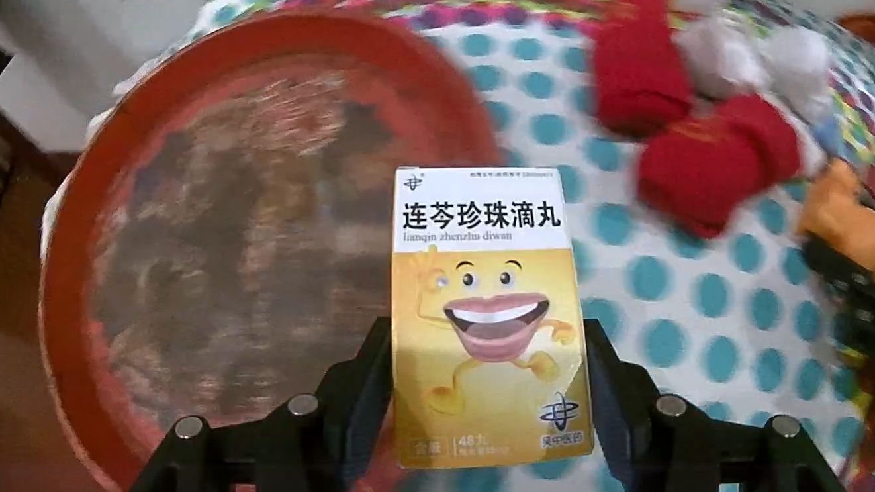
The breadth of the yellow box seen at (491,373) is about 0.05 m.
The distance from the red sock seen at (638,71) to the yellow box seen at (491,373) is 0.18 m.
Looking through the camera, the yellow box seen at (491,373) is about 0.10 m away.
